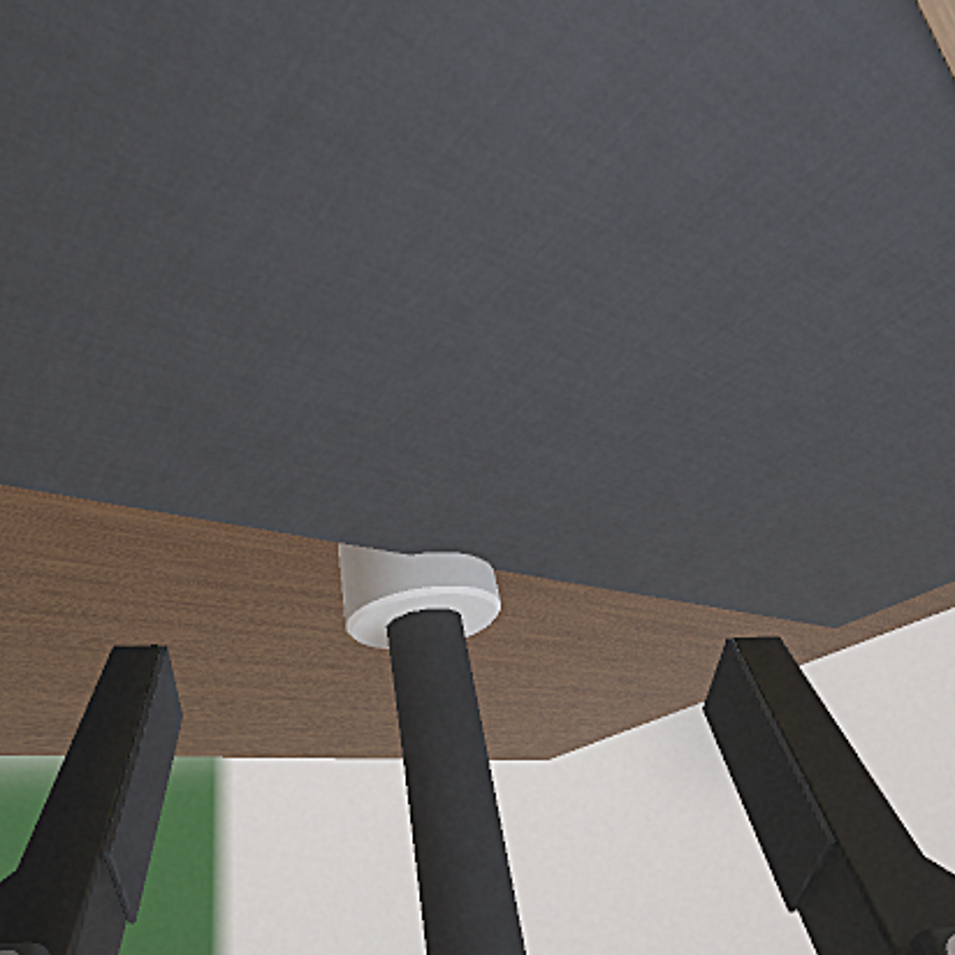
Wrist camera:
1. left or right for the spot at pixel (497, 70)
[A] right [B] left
A
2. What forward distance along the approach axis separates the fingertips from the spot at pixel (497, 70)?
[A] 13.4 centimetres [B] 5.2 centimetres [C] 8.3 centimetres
A
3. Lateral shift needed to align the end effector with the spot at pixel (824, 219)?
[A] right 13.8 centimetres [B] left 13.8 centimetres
A
